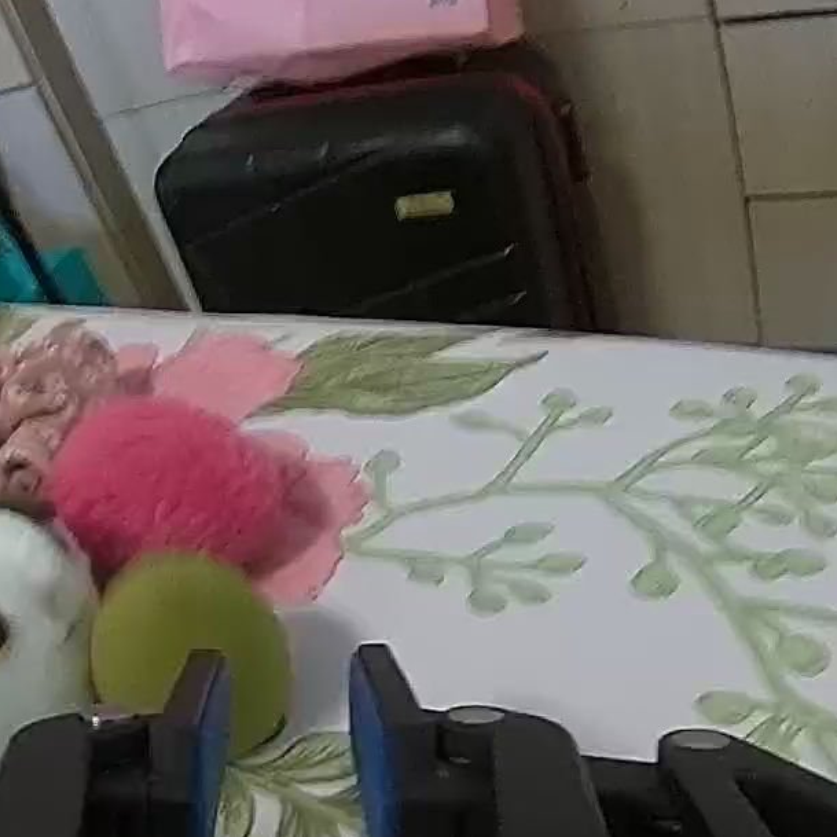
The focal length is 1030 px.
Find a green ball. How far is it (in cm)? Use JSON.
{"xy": [169, 606], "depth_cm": 18.5}
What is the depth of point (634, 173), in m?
0.942
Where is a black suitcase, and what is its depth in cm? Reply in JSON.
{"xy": [414, 197], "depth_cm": 79.7}
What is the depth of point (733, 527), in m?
0.208
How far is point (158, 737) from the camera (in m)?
0.106
